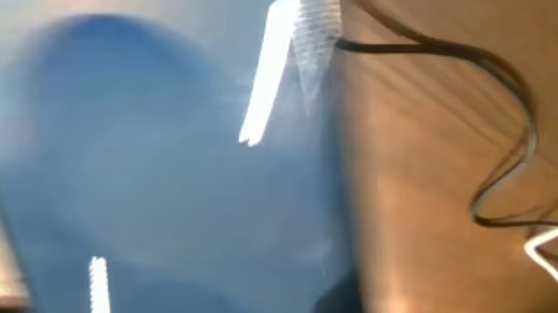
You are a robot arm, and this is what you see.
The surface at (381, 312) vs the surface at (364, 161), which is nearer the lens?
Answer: The surface at (364, 161).
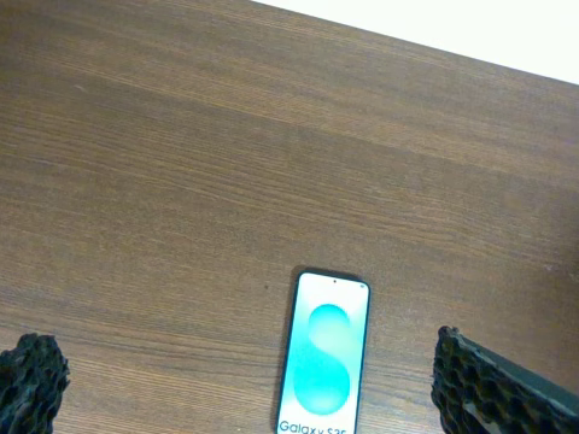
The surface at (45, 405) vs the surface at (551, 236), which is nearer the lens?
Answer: The surface at (45, 405).
